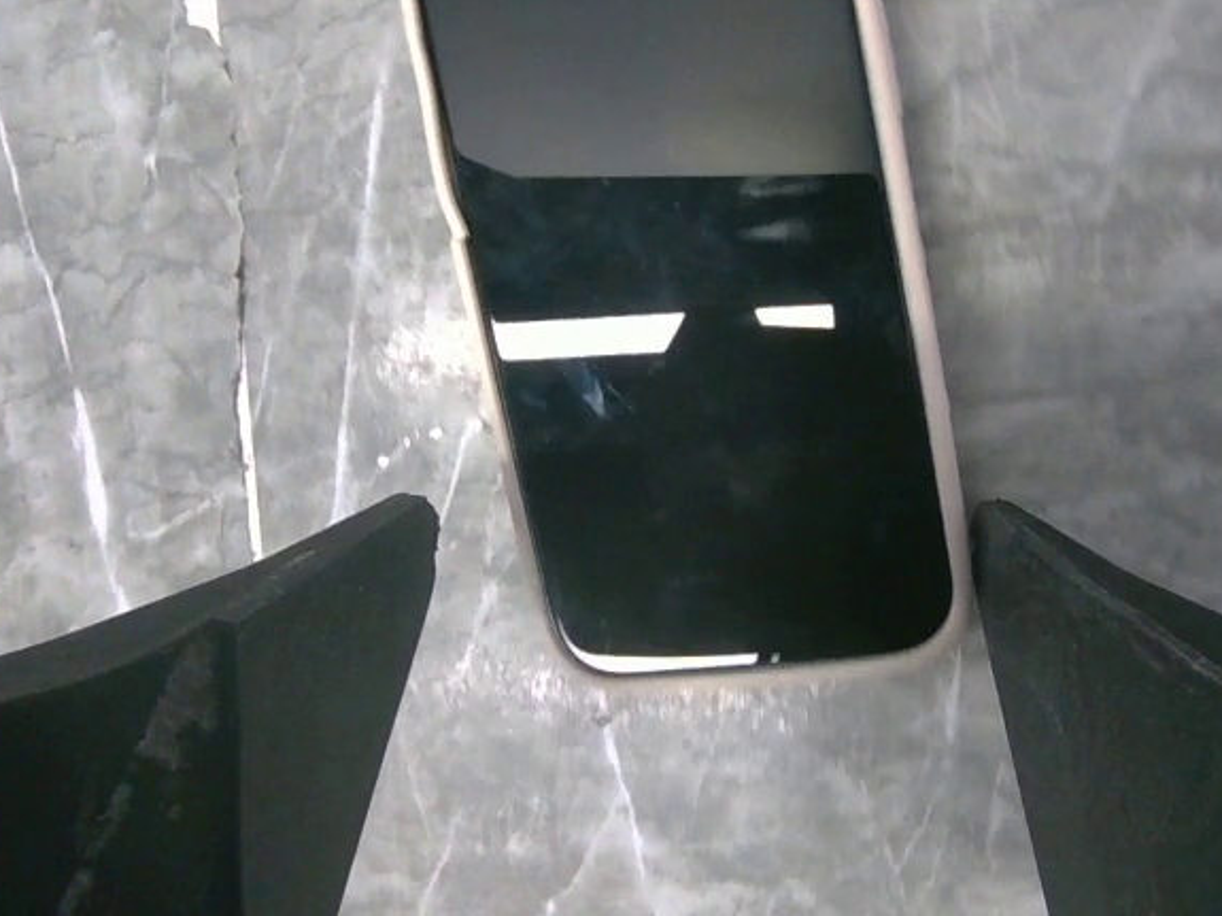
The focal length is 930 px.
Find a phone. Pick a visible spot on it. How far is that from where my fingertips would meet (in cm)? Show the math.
Where the fingertips would meet: pixel (697, 518), depth ≈ 14.9 cm
Phone: pixel (651, 49), depth ≈ 14.5 cm
Ahead = object depth - fingertip depth = 14.5 - 14.9 = -0.4 cm
Right of the fingertips ≈ -0.7 cm
Down from the fingertips ≈ -7.4 cm
Straight-line distance = √(ahead² + right² + down²) = √((-0.4)² + (-0.7)² + (-7.4)²) = 7.4 cm
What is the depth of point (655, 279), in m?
0.149
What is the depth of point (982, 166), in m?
0.145
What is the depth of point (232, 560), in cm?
18.9
